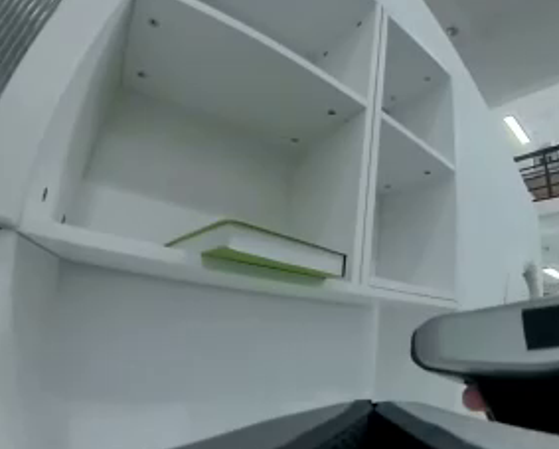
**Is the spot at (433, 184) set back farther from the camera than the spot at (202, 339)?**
Yes.

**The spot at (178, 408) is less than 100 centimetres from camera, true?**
Yes.

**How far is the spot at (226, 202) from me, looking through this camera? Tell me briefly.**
The spot at (226, 202) lies at roughly 59.4 centimetres from the camera.

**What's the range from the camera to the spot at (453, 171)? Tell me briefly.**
The spot at (453, 171) has a depth from the camera of 59.1 centimetres.

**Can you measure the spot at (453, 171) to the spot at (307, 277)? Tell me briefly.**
The Euclidean distance from the spot at (453, 171) to the spot at (307, 277) measures 45.8 centimetres.

